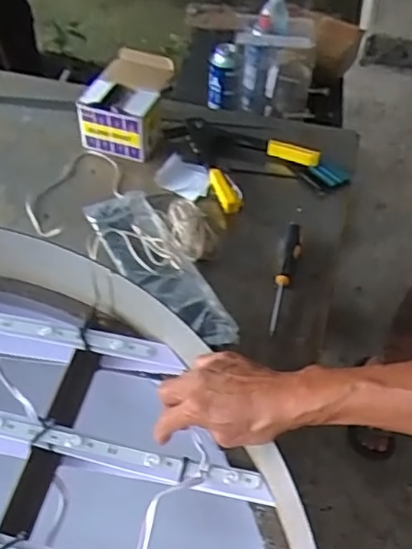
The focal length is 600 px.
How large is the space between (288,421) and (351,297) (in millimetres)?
1452

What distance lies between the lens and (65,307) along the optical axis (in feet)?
2.329

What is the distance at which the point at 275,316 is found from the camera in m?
0.810

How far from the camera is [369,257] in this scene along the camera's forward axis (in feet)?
6.968

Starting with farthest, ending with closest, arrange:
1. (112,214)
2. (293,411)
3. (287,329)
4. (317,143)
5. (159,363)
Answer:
(317,143)
(112,214)
(287,329)
(159,363)
(293,411)

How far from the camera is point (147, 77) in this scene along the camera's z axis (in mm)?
1109

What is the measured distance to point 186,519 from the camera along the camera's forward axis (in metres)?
0.590

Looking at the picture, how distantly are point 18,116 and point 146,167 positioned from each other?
0.273 meters

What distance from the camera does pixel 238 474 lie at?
548 mm

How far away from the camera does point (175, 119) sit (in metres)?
1.141

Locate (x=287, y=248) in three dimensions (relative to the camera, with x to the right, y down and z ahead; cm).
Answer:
(11.5, -3.2, 86.6)

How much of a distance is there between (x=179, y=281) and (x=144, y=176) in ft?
0.792

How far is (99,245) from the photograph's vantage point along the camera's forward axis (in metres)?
0.885

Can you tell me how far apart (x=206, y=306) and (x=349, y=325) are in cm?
109.3

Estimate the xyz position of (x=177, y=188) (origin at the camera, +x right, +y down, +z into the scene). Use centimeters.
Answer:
(-4.5, -13.0, 98.5)

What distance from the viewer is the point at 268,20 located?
1440 mm

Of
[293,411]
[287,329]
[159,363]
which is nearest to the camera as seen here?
[293,411]

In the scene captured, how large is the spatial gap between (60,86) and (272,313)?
0.649 metres

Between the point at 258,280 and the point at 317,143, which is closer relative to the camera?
the point at 258,280

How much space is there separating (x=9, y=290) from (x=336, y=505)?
1022 millimetres

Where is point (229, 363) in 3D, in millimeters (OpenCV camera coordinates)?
(21, 80, 522)

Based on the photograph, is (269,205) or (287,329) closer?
(287,329)

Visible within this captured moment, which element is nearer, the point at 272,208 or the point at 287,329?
the point at 287,329
